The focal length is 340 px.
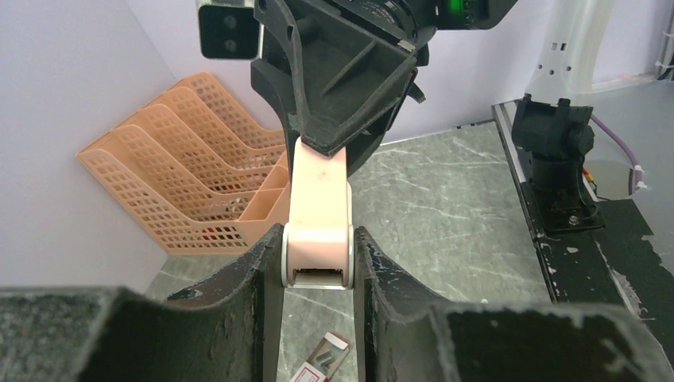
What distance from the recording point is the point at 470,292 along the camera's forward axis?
0.442 m

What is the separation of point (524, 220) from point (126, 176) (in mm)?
663

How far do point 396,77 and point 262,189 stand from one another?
1.707ft

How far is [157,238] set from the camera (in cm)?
72.7

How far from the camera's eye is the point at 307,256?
0.124 meters

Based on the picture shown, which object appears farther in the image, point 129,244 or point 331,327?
point 129,244

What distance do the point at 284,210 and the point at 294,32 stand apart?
0.467 m

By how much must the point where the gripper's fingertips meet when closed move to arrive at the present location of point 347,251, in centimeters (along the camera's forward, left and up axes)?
(-2.5, -1.0, -0.4)

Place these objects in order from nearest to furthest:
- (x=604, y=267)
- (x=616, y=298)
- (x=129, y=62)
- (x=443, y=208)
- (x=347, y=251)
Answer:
(x=347, y=251)
(x=616, y=298)
(x=604, y=267)
(x=443, y=208)
(x=129, y=62)

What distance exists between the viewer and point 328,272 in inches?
5.09

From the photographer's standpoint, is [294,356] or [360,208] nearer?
[294,356]

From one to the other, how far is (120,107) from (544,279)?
81.7 cm

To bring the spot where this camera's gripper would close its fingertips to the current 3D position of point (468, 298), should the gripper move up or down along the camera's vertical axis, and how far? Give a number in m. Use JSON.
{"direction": "down", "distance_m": 0.117}

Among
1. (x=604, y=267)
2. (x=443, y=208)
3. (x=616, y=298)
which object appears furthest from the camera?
(x=443, y=208)

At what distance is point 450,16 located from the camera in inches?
10.52

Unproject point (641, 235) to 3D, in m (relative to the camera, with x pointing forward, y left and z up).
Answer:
(0.414, -0.372, -0.052)

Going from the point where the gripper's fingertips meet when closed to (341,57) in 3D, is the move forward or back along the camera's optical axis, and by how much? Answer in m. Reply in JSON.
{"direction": "forward", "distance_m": 0.028}

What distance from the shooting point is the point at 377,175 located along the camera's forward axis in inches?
28.11

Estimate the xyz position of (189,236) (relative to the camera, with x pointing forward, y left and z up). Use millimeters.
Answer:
(685, 294, -87)

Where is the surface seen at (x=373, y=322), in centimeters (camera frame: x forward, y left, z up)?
(8.4, -0.9, -3.2)

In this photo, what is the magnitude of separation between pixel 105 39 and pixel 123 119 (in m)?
0.165

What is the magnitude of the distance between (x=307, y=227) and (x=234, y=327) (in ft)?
0.185

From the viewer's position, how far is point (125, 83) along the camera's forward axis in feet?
2.382

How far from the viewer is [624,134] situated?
1.813 ft

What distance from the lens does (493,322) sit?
33 mm

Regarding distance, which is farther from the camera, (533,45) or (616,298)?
(533,45)

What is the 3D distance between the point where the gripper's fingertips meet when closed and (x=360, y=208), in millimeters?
505
